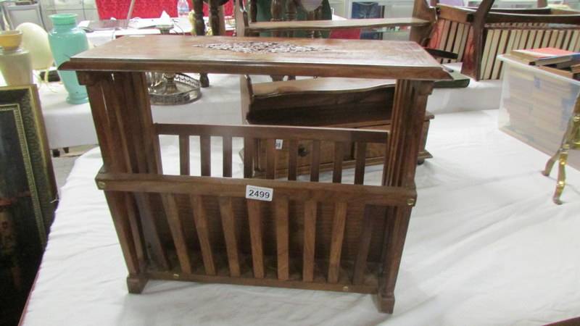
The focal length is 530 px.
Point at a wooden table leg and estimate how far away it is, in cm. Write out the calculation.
Position in the image: (402, 175)
Opposite edges: (384, 310), (412, 82)
Size in pixels = √((412 - 384)² + (310 - 82)²) = 230 px
Real size ≈ 30.6 cm
Distance = focal length · real size / size in pixels = 530 · 30.6 / 230 = 70.5 cm
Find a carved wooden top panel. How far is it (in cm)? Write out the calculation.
Position in the image: (261, 56)
Opposite edges: (64, 64), (446, 73)
Size in pixels = √((446 - 64)² + (73 - 64)²) = 382 px
Real size ≈ 45.5 cm
Distance = focal length · real size / size in pixels = 530 · 45.5 / 382 = 63.1 cm
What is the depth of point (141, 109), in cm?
77.7
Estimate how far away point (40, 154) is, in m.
0.979
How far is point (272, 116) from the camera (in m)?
0.977
